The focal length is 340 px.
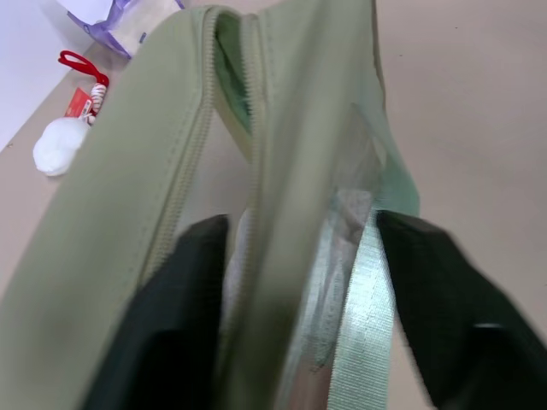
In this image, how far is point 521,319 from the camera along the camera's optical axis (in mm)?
64

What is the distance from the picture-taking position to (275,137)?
0.301 ft

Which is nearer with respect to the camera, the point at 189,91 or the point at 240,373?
the point at 240,373

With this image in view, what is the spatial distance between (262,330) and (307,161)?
0.045 m

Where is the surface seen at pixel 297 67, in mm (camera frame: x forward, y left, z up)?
(101, -7, 41)

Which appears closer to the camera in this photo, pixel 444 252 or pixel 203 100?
pixel 444 252

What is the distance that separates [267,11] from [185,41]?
0.094ft

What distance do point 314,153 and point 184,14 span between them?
0.067 meters

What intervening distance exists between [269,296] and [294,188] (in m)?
0.028

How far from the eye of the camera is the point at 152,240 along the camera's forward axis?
90 mm

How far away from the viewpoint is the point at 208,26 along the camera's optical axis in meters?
0.106

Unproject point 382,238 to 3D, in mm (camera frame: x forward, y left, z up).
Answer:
(95, -31, -9)

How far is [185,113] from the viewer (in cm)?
10.1

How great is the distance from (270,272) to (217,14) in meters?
0.085

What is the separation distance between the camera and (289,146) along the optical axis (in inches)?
3.61

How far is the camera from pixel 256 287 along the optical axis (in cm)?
7.8

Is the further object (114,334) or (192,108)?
(192,108)

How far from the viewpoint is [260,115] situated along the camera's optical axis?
0.310 ft

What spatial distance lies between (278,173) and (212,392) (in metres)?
0.053

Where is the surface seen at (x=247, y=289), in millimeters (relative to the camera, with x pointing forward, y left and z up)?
(79, 6, -19)

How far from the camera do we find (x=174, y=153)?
0.097m
